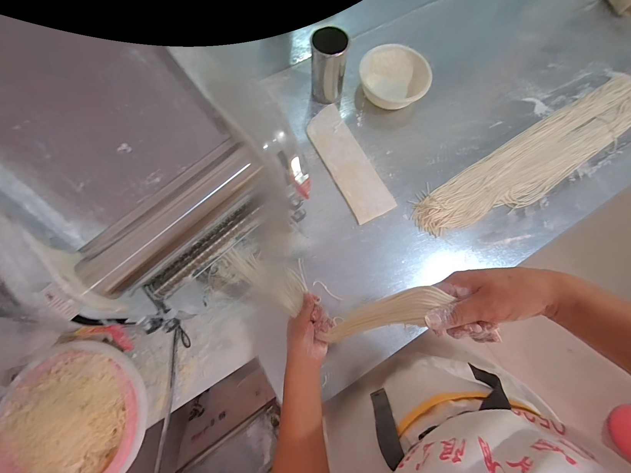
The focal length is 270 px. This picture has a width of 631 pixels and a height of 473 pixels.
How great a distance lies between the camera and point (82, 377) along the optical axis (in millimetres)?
493

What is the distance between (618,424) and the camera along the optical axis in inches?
50.64

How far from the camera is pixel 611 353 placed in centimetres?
28.8

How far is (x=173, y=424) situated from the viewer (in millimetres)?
952

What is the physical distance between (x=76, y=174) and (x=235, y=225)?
0.686ft

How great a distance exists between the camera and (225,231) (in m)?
0.46

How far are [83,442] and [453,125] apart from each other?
1.09 meters

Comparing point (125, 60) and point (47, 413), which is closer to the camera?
point (125, 60)

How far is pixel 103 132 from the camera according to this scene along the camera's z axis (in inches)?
12.85

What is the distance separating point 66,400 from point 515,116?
1.23 m

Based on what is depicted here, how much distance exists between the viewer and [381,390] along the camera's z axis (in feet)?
1.83

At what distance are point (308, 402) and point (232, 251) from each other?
0.36 m

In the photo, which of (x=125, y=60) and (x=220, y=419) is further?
(x=220, y=419)

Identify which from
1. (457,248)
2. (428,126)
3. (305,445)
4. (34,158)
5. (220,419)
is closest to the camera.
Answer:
(34,158)

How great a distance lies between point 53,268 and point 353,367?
0.58 metres

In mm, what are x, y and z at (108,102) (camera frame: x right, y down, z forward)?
(-245, -160, 323)

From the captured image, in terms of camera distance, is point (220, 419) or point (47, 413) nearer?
point (47, 413)

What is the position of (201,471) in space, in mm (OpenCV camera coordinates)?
(-322, 668, 771)

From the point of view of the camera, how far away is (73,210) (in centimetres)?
32.8

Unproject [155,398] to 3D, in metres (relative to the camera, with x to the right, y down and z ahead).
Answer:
(-0.334, 0.338, 0.567)

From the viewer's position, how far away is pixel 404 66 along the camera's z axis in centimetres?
77.6

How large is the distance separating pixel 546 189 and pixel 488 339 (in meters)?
0.63

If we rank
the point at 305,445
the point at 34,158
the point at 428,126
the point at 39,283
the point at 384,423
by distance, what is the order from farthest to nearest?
the point at 428,126, the point at 384,423, the point at 305,445, the point at 34,158, the point at 39,283
